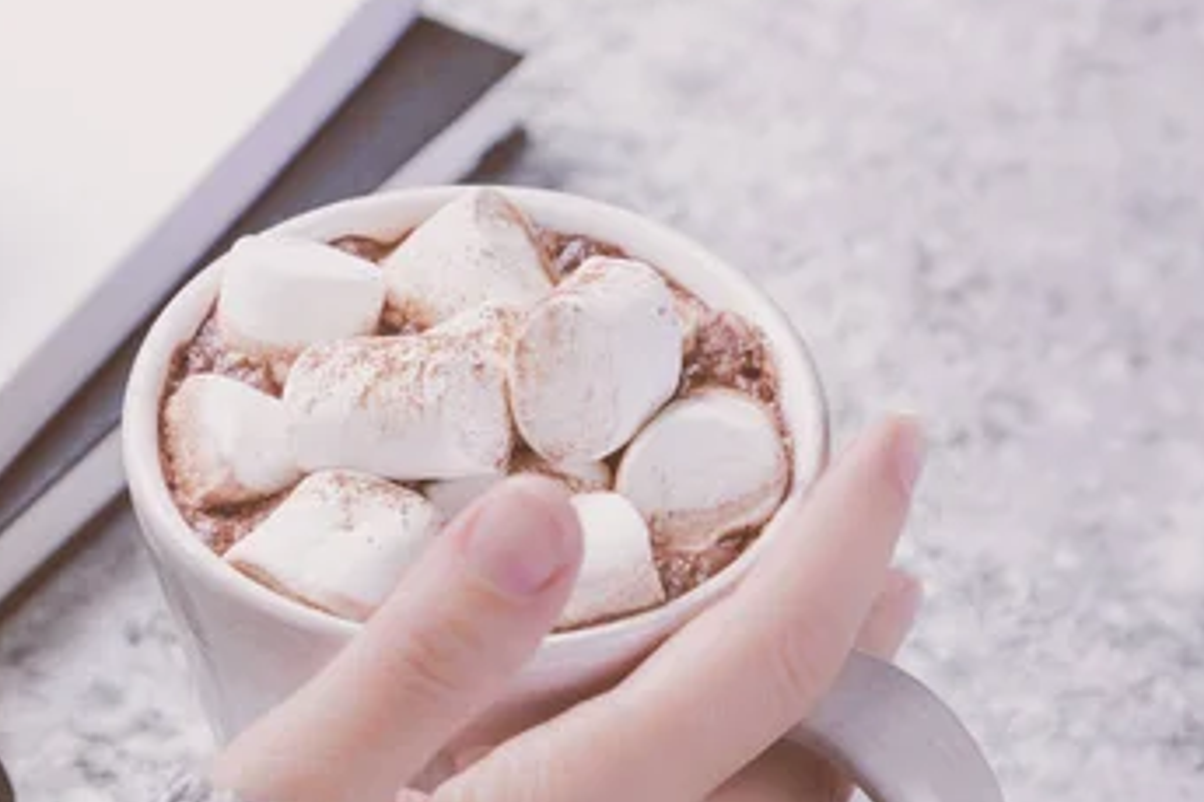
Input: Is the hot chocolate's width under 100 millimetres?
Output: Yes
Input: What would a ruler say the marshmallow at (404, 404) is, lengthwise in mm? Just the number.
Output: 28
